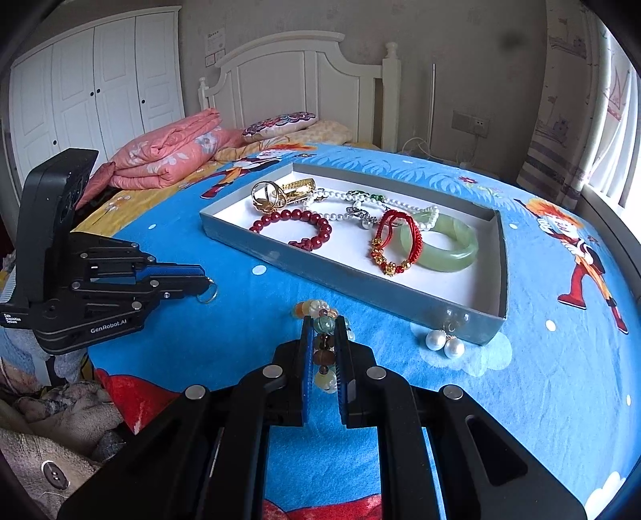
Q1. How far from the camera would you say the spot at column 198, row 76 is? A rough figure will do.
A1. 1414 millimeters

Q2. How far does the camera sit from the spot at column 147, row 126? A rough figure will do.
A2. 1484 millimeters

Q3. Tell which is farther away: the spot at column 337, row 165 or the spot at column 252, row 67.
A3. the spot at column 252, row 67

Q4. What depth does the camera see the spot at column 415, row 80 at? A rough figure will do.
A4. 833 millimeters

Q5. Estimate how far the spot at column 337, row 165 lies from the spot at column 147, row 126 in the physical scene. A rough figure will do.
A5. 2137 millimeters

